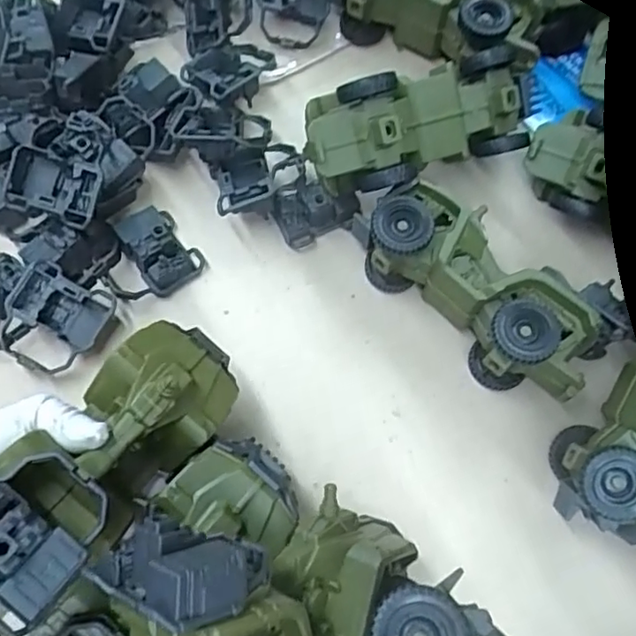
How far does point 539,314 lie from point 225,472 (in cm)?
22.9

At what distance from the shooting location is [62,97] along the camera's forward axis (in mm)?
506

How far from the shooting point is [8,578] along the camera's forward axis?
28.9 centimetres

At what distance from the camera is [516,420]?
0.474 metres

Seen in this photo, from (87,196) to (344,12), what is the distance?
1.011 feet

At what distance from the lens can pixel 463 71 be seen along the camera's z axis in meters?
0.512

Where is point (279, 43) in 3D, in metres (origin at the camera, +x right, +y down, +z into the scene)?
(-0.037, -0.265, 0.603)

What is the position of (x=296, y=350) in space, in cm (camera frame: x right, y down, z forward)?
(-1.7, 2.6, 49.7)

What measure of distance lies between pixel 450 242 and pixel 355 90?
131 millimetres

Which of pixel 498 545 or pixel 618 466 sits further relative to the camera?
pixel 498 545

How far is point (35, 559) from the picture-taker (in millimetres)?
294

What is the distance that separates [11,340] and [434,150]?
357 millimetres

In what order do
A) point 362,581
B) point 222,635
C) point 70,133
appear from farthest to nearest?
point 70,133 → point 362,581 → point 222,635

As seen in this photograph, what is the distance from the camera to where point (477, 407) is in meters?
0.478

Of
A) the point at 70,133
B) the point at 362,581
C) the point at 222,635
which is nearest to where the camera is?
the point at 222,635

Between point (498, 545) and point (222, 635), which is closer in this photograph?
point (222, 635)

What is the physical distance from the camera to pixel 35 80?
1.593ft

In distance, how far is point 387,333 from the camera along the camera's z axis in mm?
502

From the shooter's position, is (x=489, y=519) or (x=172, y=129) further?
(x=172, y=129)

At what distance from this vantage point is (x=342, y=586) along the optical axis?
0.352 metres

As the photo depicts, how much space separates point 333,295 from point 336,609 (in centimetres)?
24.4

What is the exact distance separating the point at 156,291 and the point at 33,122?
6.27 inches

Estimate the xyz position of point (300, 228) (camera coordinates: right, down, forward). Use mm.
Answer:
(-14, -74, 517)
